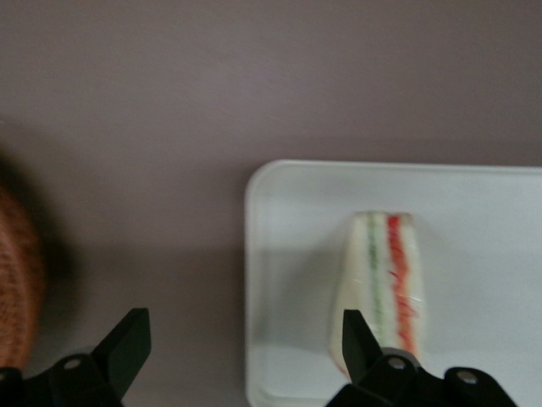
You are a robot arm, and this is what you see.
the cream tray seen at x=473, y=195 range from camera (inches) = 11.2
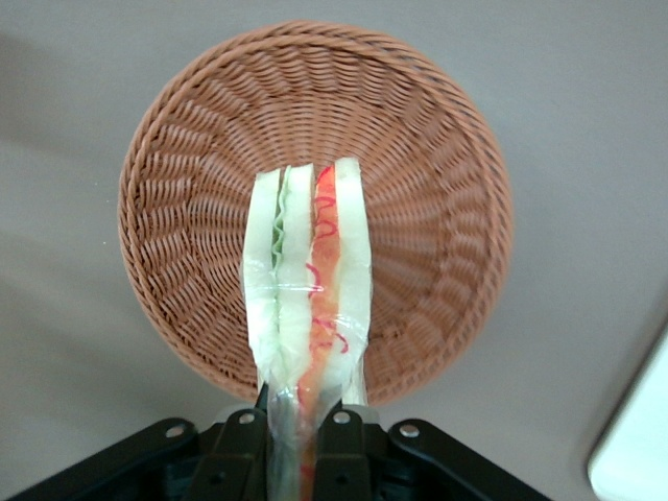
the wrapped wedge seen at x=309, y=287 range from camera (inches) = 6.2
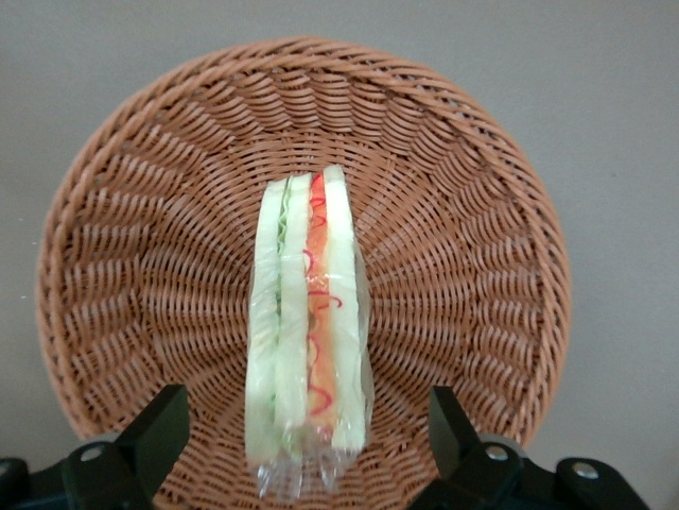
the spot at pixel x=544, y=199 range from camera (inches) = 8.4
